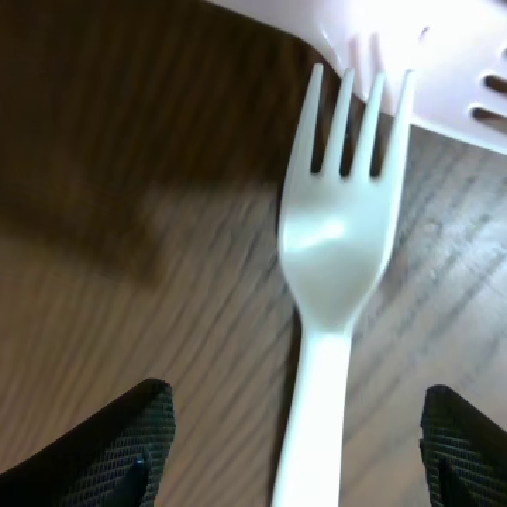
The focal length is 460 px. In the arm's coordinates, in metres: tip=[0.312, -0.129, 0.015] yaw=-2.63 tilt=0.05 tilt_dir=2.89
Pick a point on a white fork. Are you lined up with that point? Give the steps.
White fork: at (337, 210)
Where the gripper would land: (290, 336)
Gap right in the picture ≈ 0.010 m
Gap up in the picture ≈ 0.038 m
Picture right, in the arm's axes = (cos(yaw), sin(yaw)) = (cos(-2.63), sin(-2.63)) = (-0.872, -0.490)
Picture up, in the arm's axes = (-sin(yaw), cos(yaw)) = (0.490, -0.872)
Move = gap right × picture right + gap up × picture up = 0.010 × (-0.872, -0.490) + 0.038 × (0.490, -0.872) = (0.010, -0.038) m
Goal = tip + move = (0.312, -0.129) + (0.010, -0.038) = (0.322, -0.167) m
Distance to move = √(0.010² + (-0.038)²) = 0.039 m
Lined up (within 0.02 m)? 0.039 ≥ 0.02, so no
